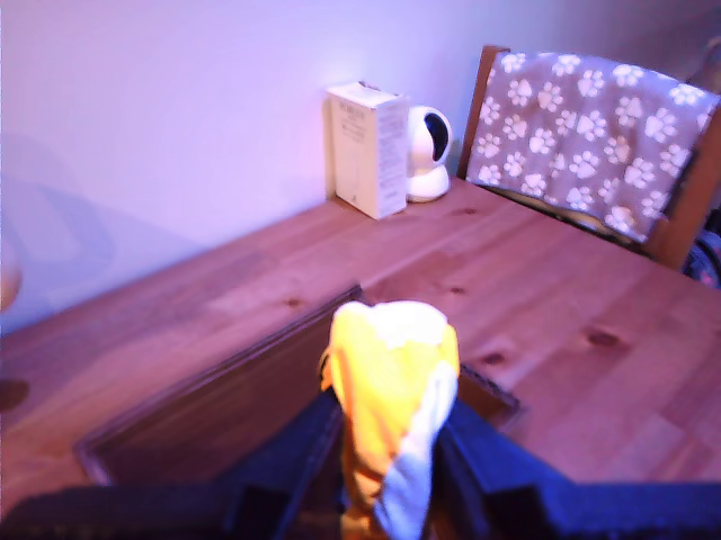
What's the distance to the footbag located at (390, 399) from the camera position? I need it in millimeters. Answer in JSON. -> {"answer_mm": 91}
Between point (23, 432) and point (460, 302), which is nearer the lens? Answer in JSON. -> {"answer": "point (23, 432)"}
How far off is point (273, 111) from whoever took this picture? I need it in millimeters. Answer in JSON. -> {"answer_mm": 554}
